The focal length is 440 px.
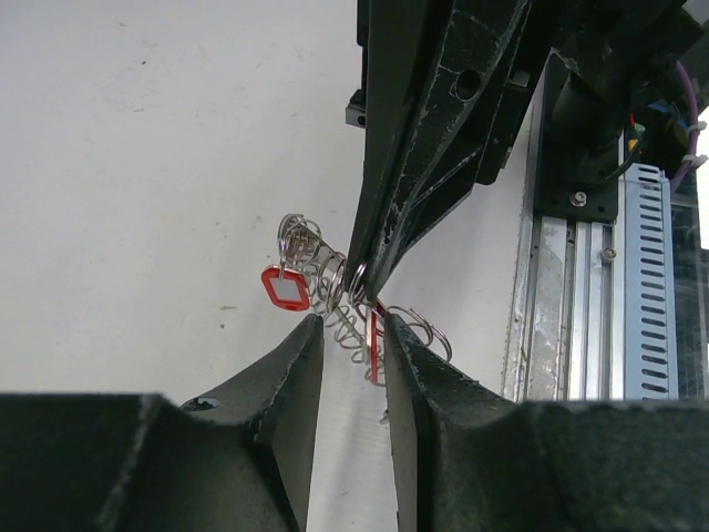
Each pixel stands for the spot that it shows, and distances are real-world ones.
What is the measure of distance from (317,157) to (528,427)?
1.373ft

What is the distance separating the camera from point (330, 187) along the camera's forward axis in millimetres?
416

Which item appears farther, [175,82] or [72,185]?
[175,82]

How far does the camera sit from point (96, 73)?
50.4 cm

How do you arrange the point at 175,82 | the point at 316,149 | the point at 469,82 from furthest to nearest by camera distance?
1. the point at 175,82
2. the point at 316,149
3. the point at 469,82

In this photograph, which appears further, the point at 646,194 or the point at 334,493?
the point at 646,194

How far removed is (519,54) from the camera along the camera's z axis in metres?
0.165

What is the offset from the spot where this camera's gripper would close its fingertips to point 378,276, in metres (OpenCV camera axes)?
(0.008, -0.016, 0.009)

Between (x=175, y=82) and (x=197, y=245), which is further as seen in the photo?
(x=175, y=82)

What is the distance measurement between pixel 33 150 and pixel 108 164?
93mm

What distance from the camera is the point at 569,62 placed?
331 millimetres

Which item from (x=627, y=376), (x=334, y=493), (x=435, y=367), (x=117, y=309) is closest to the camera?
(x=435, y=367)

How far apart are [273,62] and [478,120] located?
390 mm

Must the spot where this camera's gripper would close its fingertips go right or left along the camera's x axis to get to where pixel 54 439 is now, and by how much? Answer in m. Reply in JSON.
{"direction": "left", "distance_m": 0.023}

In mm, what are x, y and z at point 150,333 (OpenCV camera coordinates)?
(-175, 54, 369)

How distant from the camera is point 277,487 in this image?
0.216 ft

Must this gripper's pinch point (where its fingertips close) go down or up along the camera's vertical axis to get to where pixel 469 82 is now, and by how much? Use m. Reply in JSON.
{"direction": "up", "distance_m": 0.080}

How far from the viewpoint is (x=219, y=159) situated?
1.442ft

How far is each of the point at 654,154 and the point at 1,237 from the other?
2.100 feet

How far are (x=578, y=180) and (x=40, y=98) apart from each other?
58.6cm

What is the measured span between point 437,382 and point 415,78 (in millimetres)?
105

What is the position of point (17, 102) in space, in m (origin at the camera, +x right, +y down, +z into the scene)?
(-0.388, -0.193, 0.494)

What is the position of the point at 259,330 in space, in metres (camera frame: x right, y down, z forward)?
(-0.079, 0.050, 0.363)

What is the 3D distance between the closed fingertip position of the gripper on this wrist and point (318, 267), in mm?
56

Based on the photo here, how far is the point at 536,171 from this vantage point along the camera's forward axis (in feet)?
1.337

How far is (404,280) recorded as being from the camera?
0.372m

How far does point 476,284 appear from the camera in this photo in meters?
0.367
